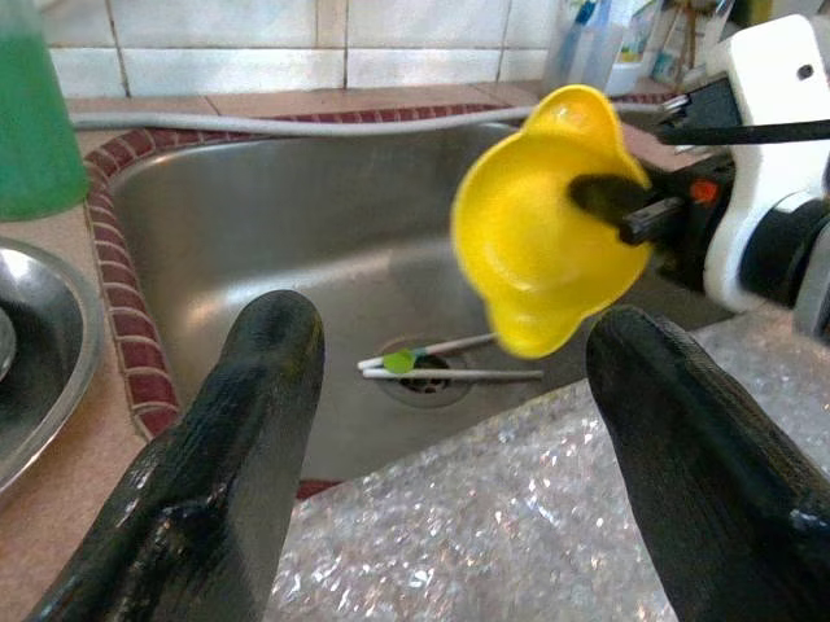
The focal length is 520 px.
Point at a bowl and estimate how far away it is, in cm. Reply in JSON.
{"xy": [545, 240], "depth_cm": 29.8}
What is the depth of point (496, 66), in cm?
60.0
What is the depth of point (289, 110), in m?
0.455
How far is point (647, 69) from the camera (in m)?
0.723
